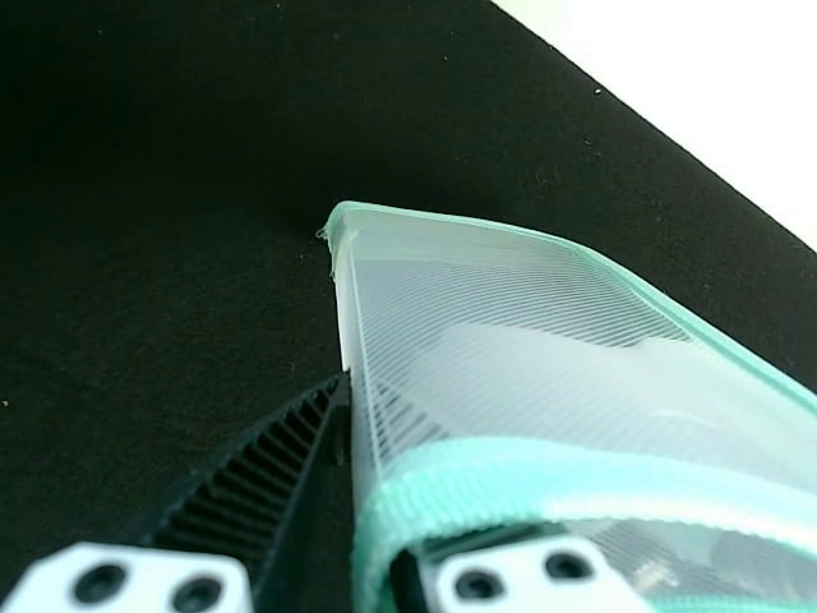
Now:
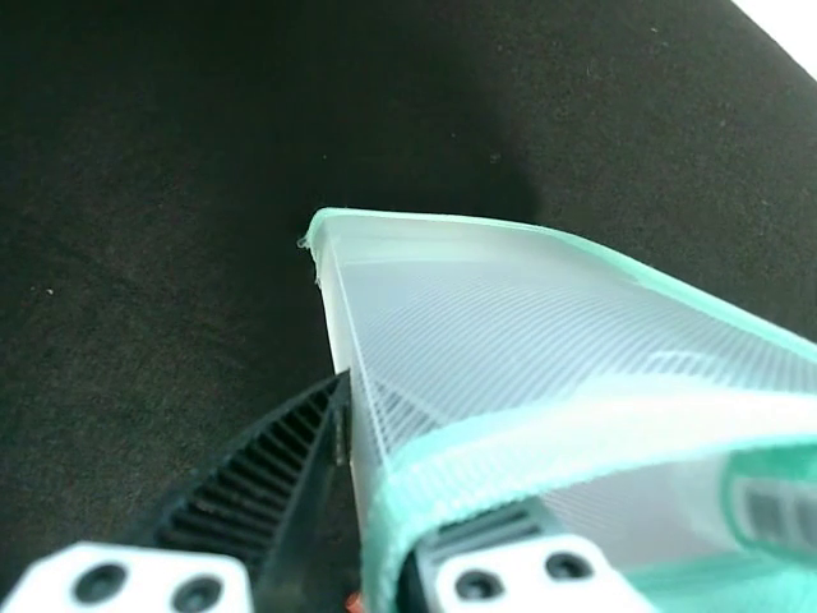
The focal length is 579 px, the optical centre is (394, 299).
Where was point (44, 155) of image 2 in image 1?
[12, 259]
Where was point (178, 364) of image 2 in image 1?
[145, 480]
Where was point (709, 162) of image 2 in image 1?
[653, 252]
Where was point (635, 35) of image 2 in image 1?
[571, 146]
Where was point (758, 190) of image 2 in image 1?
[700, 276]
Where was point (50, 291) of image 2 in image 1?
[5, 403]
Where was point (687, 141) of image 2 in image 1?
[630, 234]
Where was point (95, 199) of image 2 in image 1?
[64, 303]
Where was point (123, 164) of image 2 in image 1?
[97, 266]
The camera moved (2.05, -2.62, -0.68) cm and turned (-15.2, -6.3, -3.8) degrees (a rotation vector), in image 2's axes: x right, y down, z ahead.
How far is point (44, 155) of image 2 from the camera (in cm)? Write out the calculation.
In image 1: (12, 259)
Lens distortion: small
Corrected for the turn = (12, 259) rotated by (15.2, 6.3, 3.8) degrees = (87, 82)
Shift in y = 82 - 155 = -73 px
Pixels from centre = 82 - 299 = -217 px
Depth = (focal length * move down - pixels from centre * move ahead) / shift = (579 * (-2.62) - (-217) * (-0.68)) / (-73) = (-1516.98 - 147.56) / (-73) = -1664.54 / (-73) = 22.8 cm
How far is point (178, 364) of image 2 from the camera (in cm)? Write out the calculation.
In image 1: (145, 480)
Lens distortion: small
Corrected for the turn = (145, 480) rotated by (15.2, 6.3, 3.8) degrees = (220, 304)
Shift in y = 304 - 364 = -60 px
Pixels from centre = 304 - 299 = 5 px
Depth = (focal length * move down - pixels from centre * move ahead) / shift = (579 * (-2.62) - 5 * (-0.68)) / (-60) = (-1516.98 - (-3.4)) / (-60) = -1513.58 / (-60) = 25.2 cm
